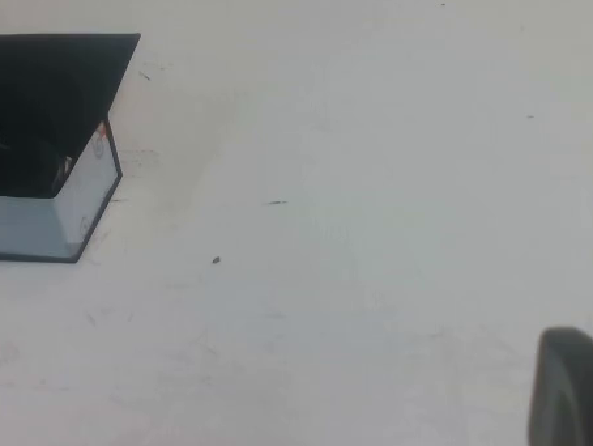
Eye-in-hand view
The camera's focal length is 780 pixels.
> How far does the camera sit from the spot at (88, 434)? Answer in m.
The spot at (88, 434) sits about 0.278 metres away.
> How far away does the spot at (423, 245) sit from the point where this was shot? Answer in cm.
34.9 centimetres.
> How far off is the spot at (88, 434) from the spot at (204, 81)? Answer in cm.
About 25.7 centimetres apart.
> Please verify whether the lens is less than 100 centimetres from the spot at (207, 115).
yes
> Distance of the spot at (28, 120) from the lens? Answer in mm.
Looks like 371 millimetres.
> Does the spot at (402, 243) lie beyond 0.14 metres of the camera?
yes
